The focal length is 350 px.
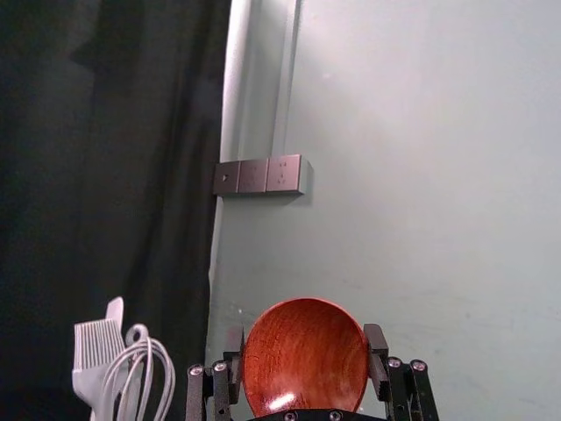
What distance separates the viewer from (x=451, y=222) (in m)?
0.639

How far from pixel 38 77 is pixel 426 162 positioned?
0.799m

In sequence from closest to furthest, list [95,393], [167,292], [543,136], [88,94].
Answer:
[95,393]
[543,136]
[88,94]
[167,292]

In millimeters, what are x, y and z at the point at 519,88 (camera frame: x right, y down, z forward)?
(435, -224, 621)

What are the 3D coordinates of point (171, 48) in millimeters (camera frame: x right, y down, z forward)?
(-283, -425, 895)

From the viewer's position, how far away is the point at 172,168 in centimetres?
87.9

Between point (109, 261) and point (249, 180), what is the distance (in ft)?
1.228

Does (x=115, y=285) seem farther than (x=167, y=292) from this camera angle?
No

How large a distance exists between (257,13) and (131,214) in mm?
685

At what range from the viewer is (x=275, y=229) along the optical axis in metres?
0.843

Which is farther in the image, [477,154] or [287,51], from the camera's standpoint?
[287,51]

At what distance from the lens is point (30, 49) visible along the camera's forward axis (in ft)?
2.247

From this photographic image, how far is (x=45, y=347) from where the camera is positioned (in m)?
0.700

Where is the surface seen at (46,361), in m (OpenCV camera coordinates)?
(-0.479, 0.309, 0.701)

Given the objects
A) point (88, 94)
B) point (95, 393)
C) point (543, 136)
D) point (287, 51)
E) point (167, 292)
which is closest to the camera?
point (95, 393)

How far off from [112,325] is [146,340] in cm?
4.1

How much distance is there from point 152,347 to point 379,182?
0.592 m

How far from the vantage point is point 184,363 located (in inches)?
32.92

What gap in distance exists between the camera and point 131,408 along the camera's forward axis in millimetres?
250

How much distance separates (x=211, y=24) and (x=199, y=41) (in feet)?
0.255

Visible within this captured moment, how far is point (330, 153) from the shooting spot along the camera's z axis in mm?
800

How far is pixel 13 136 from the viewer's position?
25.98 inches
